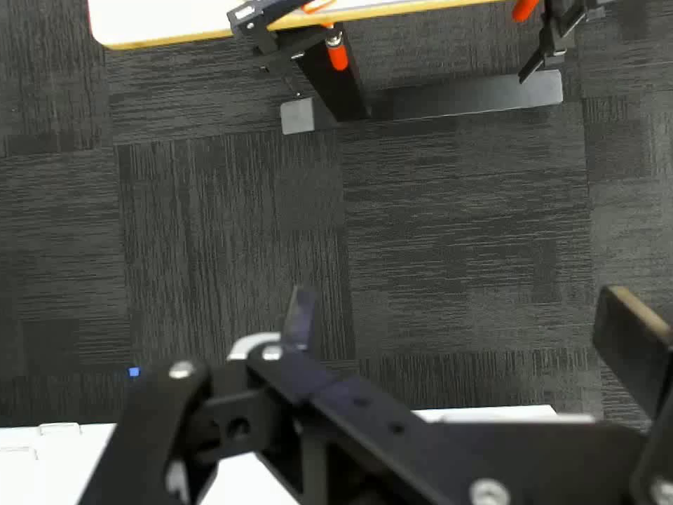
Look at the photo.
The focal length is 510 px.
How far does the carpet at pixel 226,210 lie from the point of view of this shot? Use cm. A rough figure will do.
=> 135 centimetres
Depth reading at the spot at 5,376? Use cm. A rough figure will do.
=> 144 centimetres
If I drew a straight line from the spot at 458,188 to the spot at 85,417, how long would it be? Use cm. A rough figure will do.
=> 116 centimetres
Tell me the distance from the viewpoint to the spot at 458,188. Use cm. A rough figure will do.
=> 128 centimetres
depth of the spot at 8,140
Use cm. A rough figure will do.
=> 142 centimetres
